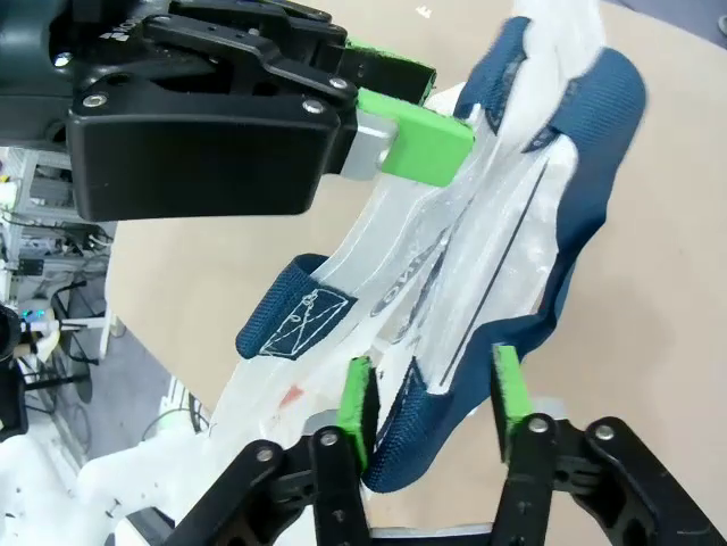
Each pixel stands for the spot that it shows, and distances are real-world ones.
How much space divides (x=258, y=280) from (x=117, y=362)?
2.431m

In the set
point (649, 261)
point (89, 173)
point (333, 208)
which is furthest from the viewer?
point (333, 208)

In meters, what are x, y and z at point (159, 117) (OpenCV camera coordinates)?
(-0.044, -0.037, 0.079)

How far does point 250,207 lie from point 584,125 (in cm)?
10.4

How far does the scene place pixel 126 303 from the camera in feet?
2.004

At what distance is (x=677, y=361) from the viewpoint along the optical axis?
0.256m

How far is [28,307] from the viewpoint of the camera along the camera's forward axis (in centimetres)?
235.8

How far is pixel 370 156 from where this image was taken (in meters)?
0.110

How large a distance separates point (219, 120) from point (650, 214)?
33.6cm

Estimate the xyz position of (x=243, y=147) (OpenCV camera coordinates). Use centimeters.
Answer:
(-2.7, -3.2, 9.1)

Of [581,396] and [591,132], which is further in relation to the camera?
[581,396]

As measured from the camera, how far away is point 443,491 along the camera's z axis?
0.343 m

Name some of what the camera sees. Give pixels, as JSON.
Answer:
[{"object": "shopping bag", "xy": [477, 226]}]

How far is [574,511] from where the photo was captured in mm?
283

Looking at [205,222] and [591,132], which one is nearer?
[591,132]

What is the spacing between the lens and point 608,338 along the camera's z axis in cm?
29.1

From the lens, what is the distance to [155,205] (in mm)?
95

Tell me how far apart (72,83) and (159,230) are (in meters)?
0.535
